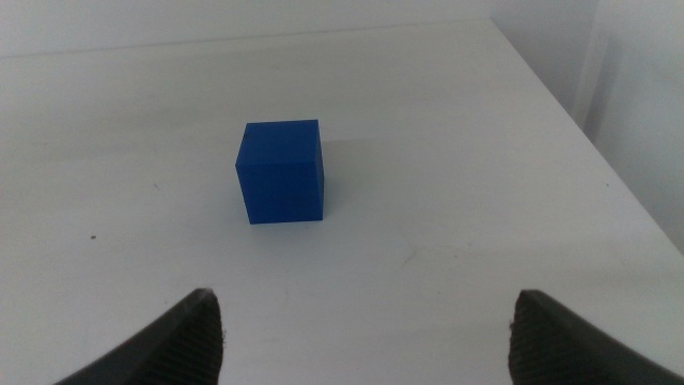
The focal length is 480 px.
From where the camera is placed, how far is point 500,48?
538mm

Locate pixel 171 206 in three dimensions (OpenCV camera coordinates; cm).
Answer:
(-12.0, 0.9, 35.6)

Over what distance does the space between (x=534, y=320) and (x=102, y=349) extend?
0.238 m

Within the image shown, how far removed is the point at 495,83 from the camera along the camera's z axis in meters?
0.473

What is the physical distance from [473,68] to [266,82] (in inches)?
8.52

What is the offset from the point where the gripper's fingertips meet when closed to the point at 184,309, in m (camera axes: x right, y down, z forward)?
(-0.039, -0.008, -0.017)

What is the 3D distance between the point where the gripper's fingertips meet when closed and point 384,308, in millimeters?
157

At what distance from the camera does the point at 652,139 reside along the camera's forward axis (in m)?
0.517

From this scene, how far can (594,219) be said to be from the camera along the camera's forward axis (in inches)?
12.45

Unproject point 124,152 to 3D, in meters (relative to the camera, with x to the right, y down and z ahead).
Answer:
(-0.181, -0.037, 0.418)

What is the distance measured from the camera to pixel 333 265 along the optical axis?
0.986ft

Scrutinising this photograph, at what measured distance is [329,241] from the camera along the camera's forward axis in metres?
0.317

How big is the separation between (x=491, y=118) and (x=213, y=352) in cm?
36.7

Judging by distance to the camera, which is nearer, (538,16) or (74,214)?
(74,214)

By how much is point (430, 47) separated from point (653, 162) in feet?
0.884

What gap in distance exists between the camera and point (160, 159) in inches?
15.96

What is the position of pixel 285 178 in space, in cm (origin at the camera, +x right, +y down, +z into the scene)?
(-3.1, -1.1, 30.8)

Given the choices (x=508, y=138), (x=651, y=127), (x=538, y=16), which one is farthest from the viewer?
(x=538, y=16)

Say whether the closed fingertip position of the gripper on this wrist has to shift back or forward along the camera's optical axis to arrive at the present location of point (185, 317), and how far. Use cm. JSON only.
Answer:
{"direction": "back", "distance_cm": 2.1}

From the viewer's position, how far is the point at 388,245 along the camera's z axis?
311 mm

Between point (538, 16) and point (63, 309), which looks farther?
point (538, 16)

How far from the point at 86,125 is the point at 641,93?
57.7 cm

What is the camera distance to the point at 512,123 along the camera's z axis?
414 millimetres

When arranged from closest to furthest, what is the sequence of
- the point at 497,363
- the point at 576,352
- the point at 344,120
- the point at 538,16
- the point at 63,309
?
the point at 576,352 → the point at 497,363 → the point at 63,309 → the point at 344,120 → the point at 538,16

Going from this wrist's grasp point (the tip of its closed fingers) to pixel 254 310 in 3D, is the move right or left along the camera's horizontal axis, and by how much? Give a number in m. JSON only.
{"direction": "left", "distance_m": 0.053}

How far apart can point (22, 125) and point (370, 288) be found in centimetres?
38.9
